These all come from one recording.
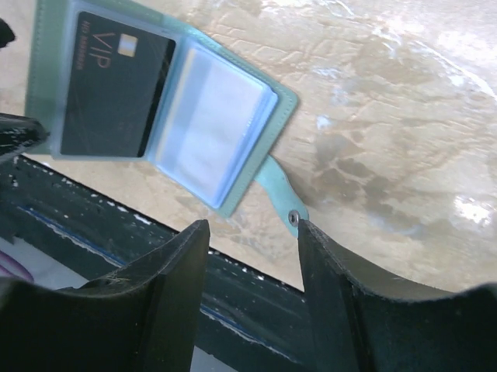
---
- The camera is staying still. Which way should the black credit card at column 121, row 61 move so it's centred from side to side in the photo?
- right
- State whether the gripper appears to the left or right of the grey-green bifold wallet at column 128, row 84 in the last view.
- right
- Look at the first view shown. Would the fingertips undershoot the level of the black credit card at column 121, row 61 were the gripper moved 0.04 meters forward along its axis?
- yes
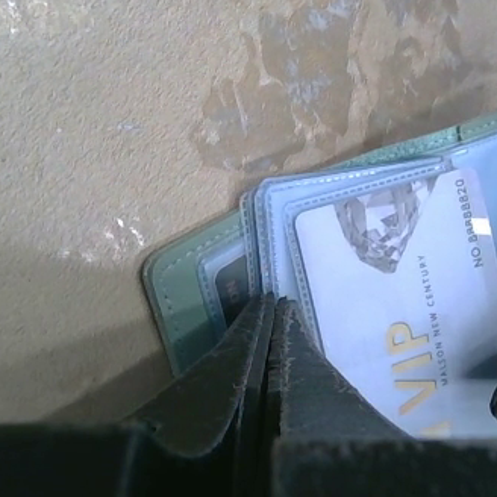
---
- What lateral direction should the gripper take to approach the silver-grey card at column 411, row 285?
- right
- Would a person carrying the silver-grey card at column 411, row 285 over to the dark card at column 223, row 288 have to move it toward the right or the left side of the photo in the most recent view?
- left
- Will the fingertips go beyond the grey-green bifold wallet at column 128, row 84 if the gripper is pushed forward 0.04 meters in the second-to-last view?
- no
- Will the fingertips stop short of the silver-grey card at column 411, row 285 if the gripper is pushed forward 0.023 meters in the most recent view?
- no
